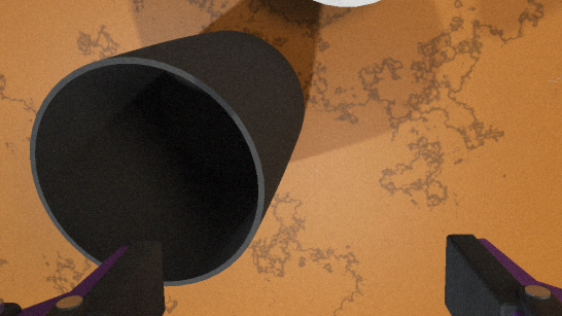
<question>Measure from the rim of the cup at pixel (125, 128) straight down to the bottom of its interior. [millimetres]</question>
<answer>105 mm.</answer>
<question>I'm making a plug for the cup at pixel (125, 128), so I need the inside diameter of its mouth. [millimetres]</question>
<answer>91 mm.</answer>
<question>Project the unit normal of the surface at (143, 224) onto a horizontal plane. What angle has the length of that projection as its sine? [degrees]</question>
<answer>89 degrees.</answer>
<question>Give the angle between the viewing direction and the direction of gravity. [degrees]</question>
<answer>25 degrees.</answer>
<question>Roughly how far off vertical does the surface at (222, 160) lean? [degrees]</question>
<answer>90 degrees.</answer>
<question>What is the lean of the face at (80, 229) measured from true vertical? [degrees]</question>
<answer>0 degrees.</answer>
